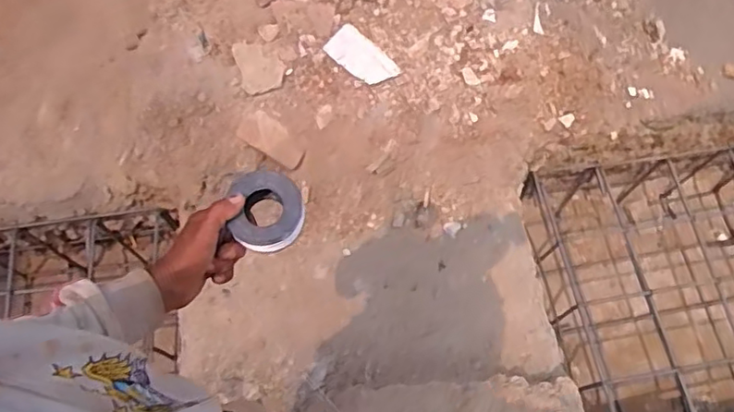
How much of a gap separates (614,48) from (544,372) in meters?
1.146

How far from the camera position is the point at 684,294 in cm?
240.3

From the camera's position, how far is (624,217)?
2405 mm

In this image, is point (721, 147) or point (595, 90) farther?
point (721, 147)

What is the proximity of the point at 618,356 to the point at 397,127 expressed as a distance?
133.1 centimetres

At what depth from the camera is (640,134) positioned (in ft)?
6.908

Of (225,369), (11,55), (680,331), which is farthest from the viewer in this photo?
(680,331)

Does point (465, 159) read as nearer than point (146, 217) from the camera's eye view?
Yes

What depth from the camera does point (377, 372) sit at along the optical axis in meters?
1.645

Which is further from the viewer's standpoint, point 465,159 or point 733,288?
point 733,288

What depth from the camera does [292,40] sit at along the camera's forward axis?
179.6 centimetres

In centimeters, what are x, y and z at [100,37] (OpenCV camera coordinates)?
(-95.1, -60.1, 213.4)

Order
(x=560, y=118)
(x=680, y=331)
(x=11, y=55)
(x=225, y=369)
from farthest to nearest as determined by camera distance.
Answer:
1. (x=680, y=331)
2. (x=11, y=55)
3. (x=560, y=118)
4. (x=225, y=369)

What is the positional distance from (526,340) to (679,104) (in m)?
1.014

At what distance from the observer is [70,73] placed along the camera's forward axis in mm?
2092

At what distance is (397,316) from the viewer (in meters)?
1.768

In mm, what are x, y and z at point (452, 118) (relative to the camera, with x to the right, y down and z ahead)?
(256, -262, 1795)

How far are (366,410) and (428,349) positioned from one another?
28.0 centimetres

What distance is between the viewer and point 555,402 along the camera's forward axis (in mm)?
1572

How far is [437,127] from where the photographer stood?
1.791 metres

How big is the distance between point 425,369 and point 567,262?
0.995 m

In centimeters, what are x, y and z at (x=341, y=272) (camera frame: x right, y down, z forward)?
(-7.5, 19.6, 177.1)

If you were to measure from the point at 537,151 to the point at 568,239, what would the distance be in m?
0.564
